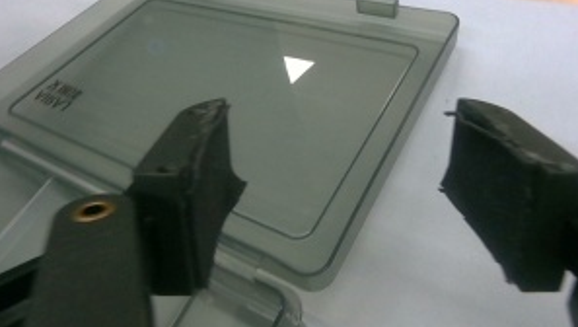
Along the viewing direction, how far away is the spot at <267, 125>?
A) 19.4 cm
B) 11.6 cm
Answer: A
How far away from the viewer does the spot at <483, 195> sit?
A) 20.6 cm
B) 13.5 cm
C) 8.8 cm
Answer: C
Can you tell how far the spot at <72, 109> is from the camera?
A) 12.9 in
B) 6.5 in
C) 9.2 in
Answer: C
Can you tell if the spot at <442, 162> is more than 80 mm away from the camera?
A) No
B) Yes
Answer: B
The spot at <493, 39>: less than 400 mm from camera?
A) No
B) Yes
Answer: B
